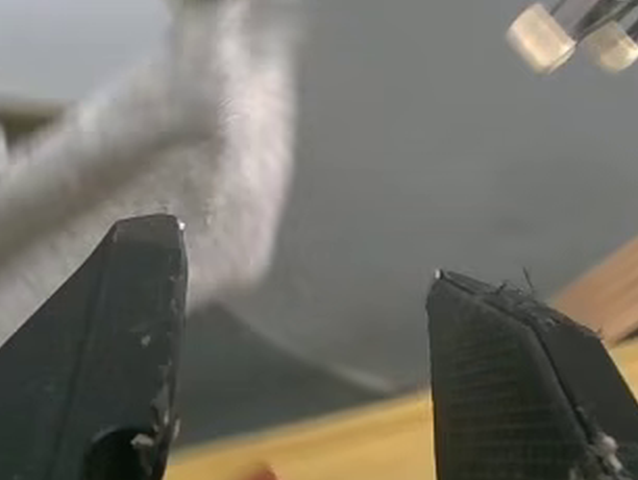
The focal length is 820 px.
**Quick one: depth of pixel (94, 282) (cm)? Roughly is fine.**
Estimated at 8 cm.

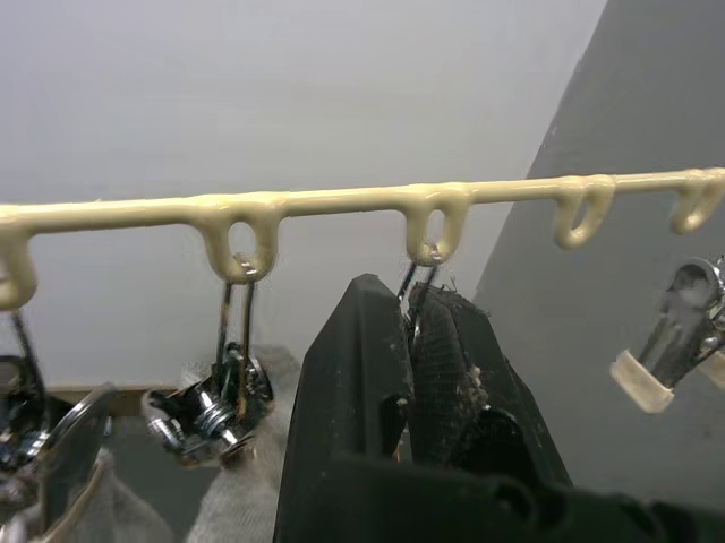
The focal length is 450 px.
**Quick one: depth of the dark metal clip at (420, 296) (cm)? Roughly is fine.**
Estimated at 9 cm.

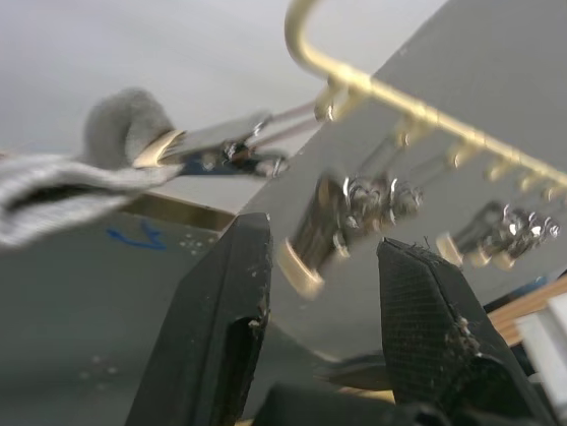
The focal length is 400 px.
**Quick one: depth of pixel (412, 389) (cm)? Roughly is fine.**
Estimated at 7 cm.

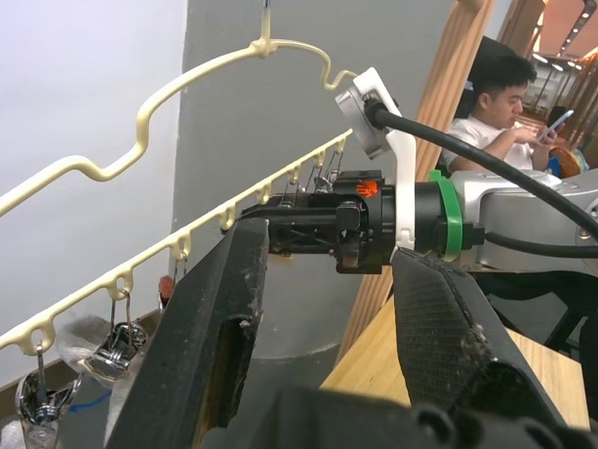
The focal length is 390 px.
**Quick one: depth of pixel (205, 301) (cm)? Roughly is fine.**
Estimated at 7 cm.

